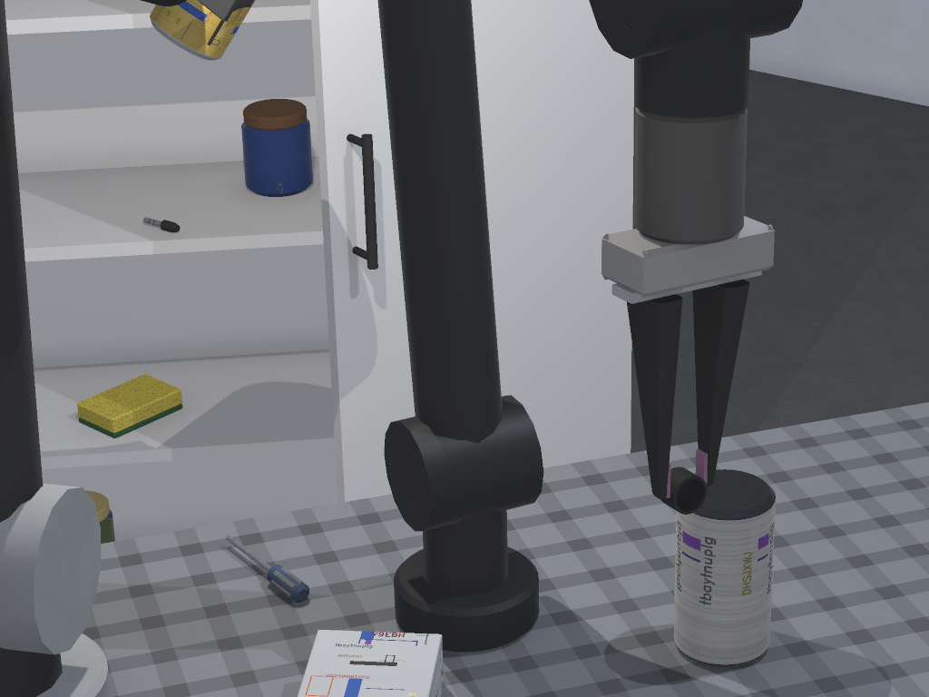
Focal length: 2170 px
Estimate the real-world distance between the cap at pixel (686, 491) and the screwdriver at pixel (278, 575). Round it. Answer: Roughly 0.5 metres
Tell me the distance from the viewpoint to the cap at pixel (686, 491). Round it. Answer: Roughly 1.2 metres
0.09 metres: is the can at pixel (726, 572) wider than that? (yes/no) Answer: No
